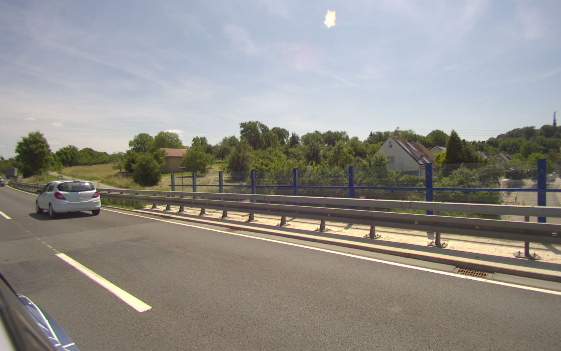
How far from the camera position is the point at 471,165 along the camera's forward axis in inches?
1832

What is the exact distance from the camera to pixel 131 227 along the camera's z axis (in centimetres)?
1025

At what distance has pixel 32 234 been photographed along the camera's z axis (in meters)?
9.25

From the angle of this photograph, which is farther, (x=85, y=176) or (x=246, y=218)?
(x=85, y=176)

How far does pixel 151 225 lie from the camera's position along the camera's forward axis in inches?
412

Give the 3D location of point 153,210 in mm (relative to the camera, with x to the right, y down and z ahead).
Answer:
(-5722, 1639, 13642)

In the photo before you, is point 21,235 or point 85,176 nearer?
point 21,235

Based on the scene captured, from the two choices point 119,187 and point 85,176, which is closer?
point 119,187

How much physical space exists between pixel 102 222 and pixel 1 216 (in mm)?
6975

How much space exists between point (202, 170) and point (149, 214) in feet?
192

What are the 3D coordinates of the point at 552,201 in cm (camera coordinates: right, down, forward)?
(522, 50, 551)

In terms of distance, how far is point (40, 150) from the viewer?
218ft

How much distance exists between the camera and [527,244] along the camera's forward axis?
4629mm

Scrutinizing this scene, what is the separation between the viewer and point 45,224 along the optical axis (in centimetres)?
1131

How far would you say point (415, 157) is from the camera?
47993 mm

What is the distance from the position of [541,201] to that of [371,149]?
245ft

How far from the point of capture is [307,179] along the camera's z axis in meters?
31.7

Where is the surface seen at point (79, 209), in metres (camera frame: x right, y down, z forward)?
(-6.78, 1.18, 10.08)

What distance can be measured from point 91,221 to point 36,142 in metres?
72.9

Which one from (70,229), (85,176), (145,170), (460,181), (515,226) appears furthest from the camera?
(85,176)

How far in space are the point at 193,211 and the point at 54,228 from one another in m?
4.71

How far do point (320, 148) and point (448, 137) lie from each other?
23.7m

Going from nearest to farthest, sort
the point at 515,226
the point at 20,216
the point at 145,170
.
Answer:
the point at 515,226, the point at 20,216, the point at 145,170
